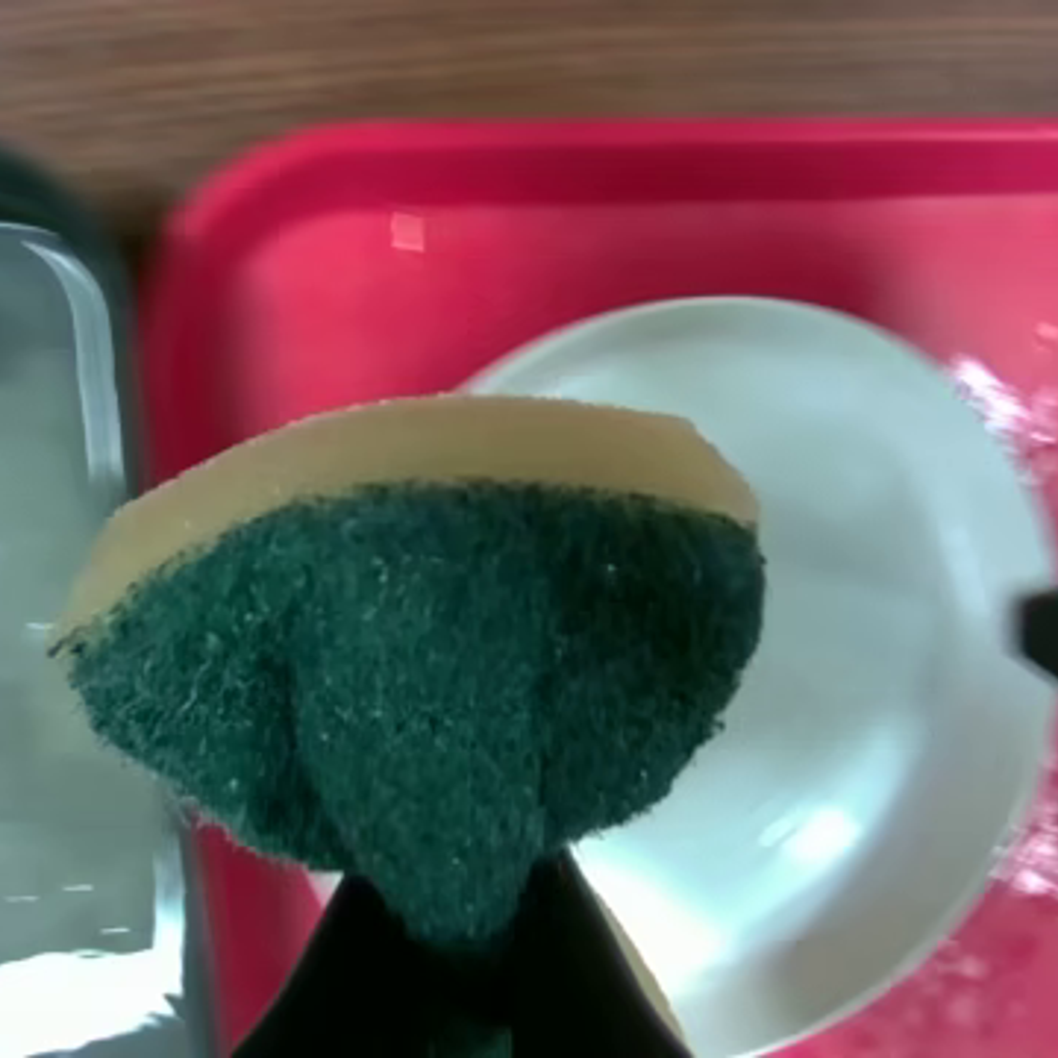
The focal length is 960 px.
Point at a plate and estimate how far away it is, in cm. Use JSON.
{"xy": [792, 880], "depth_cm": 25.3}
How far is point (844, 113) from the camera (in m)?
0.23
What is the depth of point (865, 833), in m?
0.26
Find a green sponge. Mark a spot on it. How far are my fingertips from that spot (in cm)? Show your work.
Where the fingertips would meet: at (458, 868), depth ≈ 9.5 cm
Green sponge: at (418, 674), depth ≈ 6.8 cm
Forward = object depth − fingertip depth = 6.8 − 9.5 = -2.7 cm
Right of the fingertips ≈ -0.3 cm
Down from the fingertips ≈ -2.4 cm
Straight-line distance = √(forward² + right² + down²) = √((-2.7)² + (-0.3)² + (-2.4)²) = 3.6 cm
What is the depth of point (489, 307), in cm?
21.3
